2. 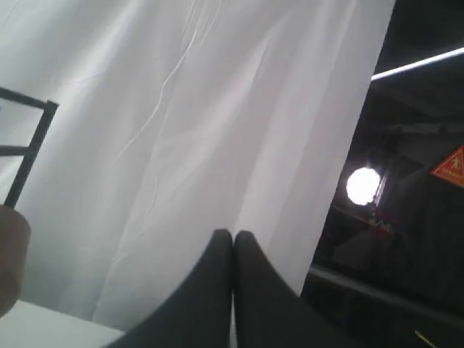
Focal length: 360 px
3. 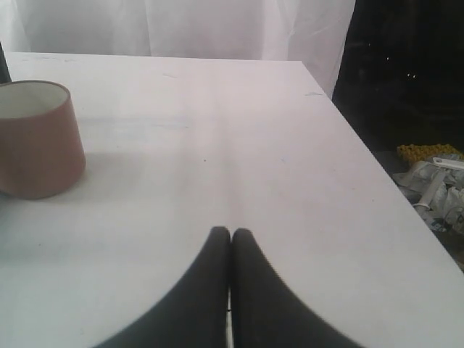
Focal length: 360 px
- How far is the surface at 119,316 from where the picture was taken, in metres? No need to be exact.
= 0.25
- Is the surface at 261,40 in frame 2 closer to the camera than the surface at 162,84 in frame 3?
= no
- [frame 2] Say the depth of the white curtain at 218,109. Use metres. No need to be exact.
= 0.70
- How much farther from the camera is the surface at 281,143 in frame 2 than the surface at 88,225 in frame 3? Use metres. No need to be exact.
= 0.39
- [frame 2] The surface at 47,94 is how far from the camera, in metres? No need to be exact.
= 0.65
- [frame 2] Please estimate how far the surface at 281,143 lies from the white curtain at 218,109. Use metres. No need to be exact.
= 0.14
